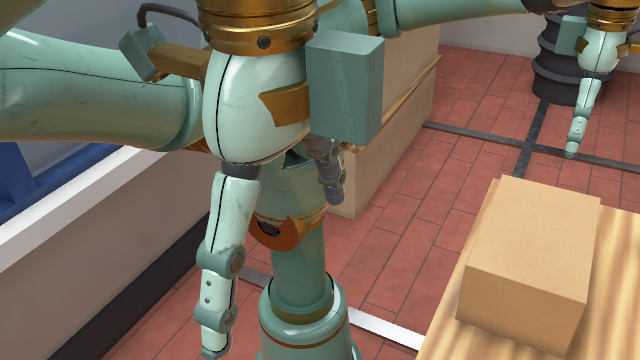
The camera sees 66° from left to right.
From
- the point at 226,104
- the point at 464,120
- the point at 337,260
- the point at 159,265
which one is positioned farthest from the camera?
the point at 464,120

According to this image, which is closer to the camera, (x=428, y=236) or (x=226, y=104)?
(x=226, y=104)

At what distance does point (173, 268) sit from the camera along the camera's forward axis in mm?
2139

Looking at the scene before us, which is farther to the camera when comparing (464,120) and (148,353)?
(464,120)

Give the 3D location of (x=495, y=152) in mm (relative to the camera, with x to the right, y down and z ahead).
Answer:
(1038, -163, 2923)

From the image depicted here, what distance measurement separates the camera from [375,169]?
8.404 feet

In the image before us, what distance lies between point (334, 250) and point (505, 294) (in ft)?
5.052

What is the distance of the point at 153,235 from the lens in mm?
2001

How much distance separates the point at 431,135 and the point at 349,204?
956 mm

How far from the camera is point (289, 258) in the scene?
0.792m

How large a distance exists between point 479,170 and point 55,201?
216.0cm

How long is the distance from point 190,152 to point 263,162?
198.4cm

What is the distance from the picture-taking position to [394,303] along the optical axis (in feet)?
6.718

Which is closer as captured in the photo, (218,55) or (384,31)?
(218,55)

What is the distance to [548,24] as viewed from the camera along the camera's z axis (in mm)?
3244

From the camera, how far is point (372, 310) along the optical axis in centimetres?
202.3

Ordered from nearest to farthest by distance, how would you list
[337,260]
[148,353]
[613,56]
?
[613,56] → [148,353] → [337,260]

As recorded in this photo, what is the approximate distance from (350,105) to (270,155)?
31 mm

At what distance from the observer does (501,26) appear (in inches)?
157.48

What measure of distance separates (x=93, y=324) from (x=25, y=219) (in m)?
0.649

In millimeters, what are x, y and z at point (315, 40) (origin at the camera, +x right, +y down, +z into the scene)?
(-1, -42, 147)

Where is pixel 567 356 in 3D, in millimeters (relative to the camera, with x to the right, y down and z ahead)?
(409, 292, 817)

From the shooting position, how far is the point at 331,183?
0.239 meters
